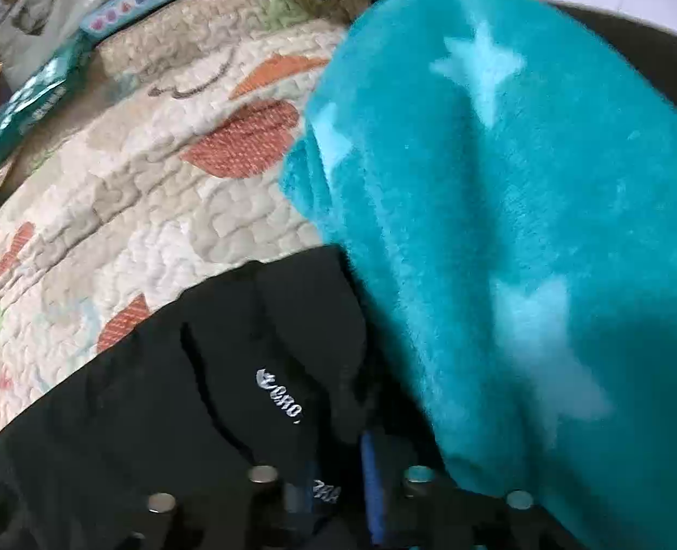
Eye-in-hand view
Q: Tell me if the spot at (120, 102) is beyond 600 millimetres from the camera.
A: No
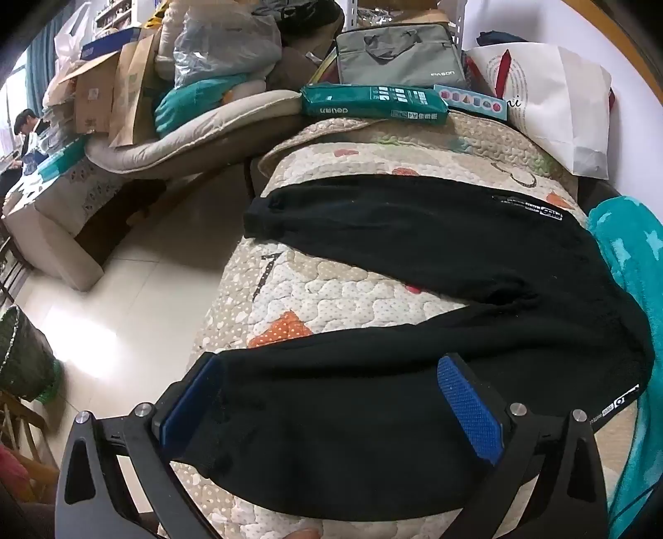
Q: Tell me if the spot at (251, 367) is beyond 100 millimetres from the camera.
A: Yes
